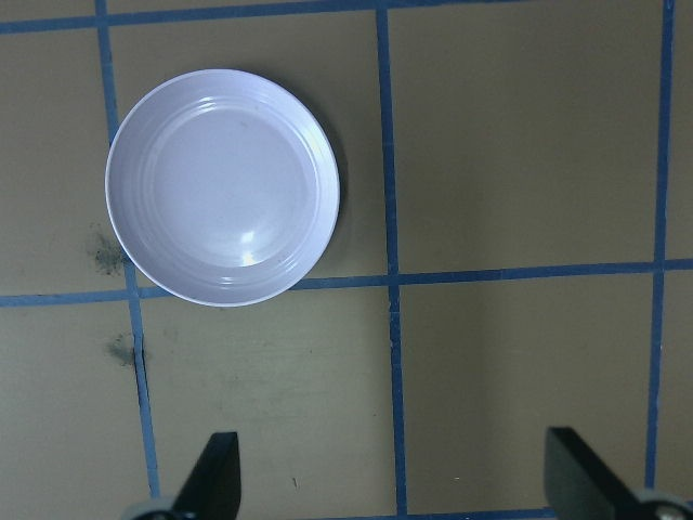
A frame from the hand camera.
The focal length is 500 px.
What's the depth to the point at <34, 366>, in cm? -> 47.2 cm.
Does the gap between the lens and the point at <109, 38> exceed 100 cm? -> No.
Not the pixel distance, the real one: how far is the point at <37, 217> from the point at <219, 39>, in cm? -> 22.9 cm.
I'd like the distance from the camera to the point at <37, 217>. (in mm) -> 452 mm.
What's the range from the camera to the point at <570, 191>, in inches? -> 17.4 in.
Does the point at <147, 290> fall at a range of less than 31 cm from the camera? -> No.
